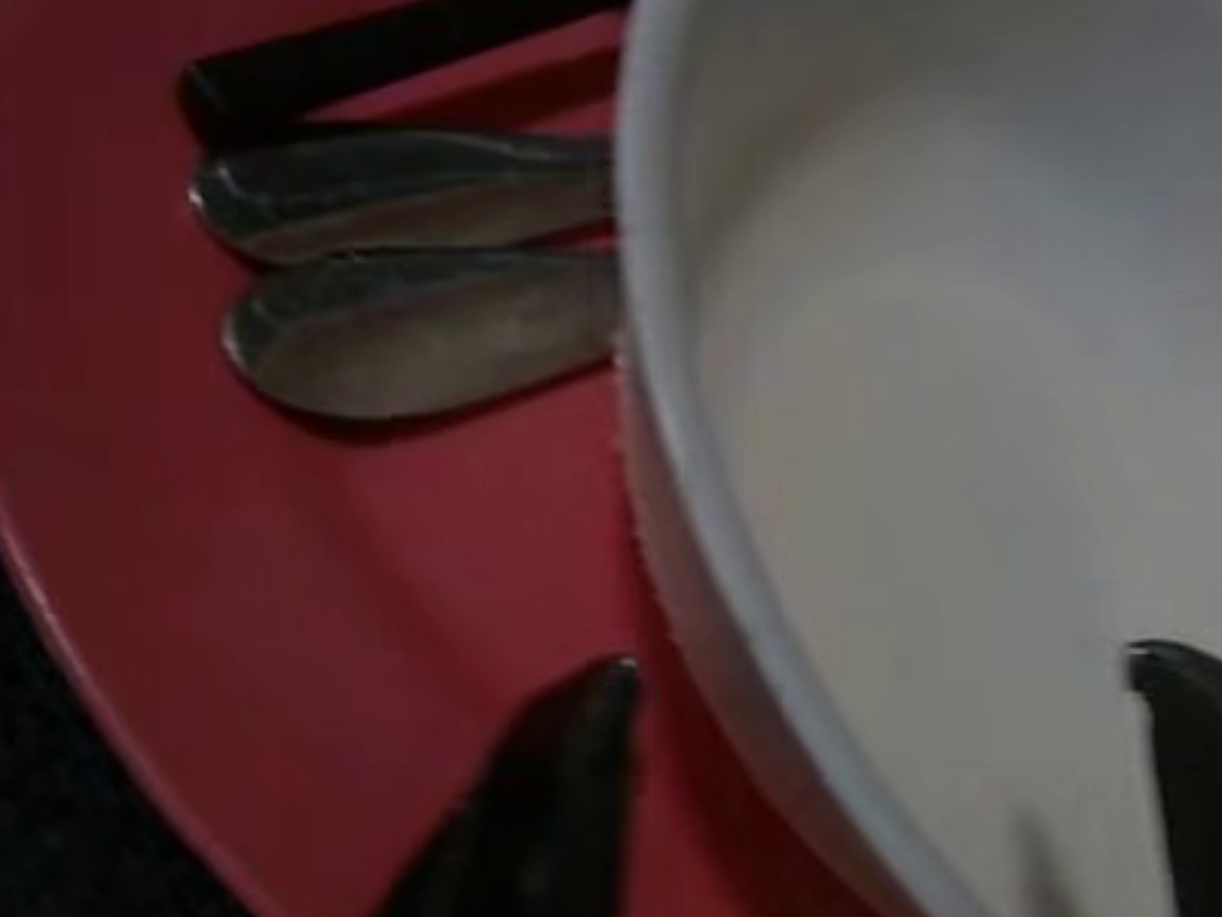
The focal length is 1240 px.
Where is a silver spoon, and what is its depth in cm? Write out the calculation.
Pixel: (386, 334)
Opposite edges: (416, 251), (428, 415)
Size in the image = sqrt((428 - 416)^2 + (415 - 251)^2) = 164 px
Real size ≈ 1.9 cm
Distance from the camera = focal length * real size / size in the image = 1240 * 1.9 / 164 = 14.4 cm
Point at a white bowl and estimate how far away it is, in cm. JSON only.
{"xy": [1070, 325], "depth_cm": 19.0}
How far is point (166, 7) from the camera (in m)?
0.136
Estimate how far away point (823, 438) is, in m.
0.160
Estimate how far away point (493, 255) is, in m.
0.149
